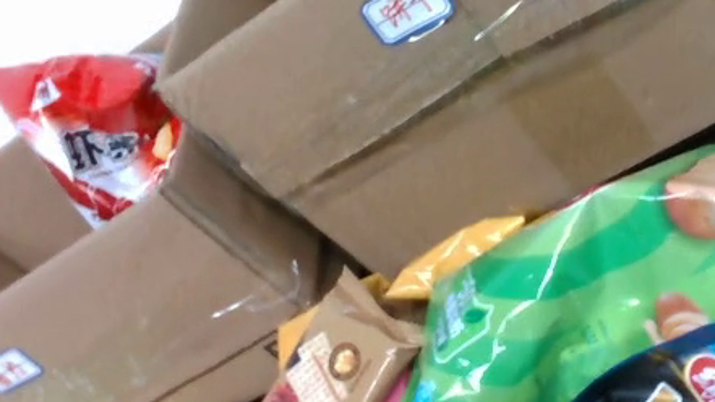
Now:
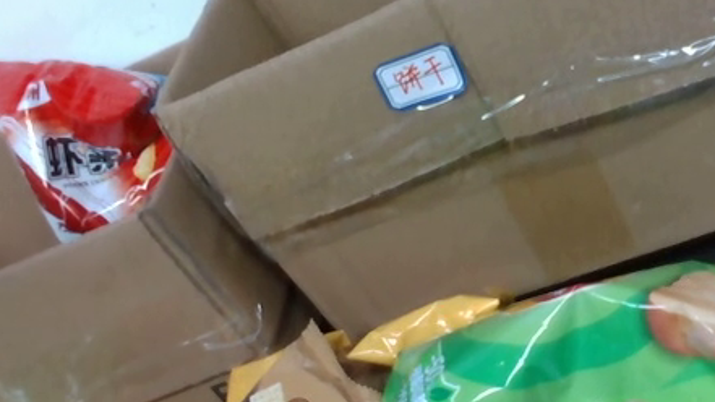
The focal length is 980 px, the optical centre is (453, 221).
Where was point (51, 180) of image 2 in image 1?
[76, 174]
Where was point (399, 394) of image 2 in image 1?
[437, 323]
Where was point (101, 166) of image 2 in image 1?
[122, 152]
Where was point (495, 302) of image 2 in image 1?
[520, 219]
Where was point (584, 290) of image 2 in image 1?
[601, 191]
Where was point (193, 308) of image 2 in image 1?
[231, 274]
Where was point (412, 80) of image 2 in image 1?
[399, 12]
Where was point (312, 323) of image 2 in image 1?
[345, 269]
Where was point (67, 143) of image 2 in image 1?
[85, 135]
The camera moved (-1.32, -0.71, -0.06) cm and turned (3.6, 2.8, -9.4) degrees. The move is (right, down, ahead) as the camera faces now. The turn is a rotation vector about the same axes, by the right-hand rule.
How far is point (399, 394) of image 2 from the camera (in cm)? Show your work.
In image 1: (437, 323)
Lens distortion: small
With the camera's turn undone = (437, 323) rotated by (-3.6, -2.8, 9.4) degrees = (367, 378)
Parallax in x = 367 − 399 = -32 px
Pixels from centre = 367 − 453 = -86 px
Depth = (focal length × move right − pixels from centre × move ahead) ÷ parallax = (980 × (-1.32) − (-86) × (-0.06)) ÷ (-32) = (-1293.6 − 5.16) ÷ (-32) = -1298.76 ÷ (-32) = 40.6 cm
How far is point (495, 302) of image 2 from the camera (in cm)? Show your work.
In image 1: (520, 219)
Lens distortion: small
With the camera's turn undone = (520, 219) rotated by (-3.6, -2.8, 9.4) degrees = (467, 287)
Parallax in x = 467 − 495 = -28 px
Pixels from centre = 467 − 453 = 14 px
Depth = (focal length × move right − pixels from centre × move ahead) ÷ parallax = (980 × (-1.32) − 14 × (-0.06)) ÷ (-28) = (-1293.6 − (-0.84)) ÷ (-28) = -1292.76 ÷ (-28) = 46.2 cm
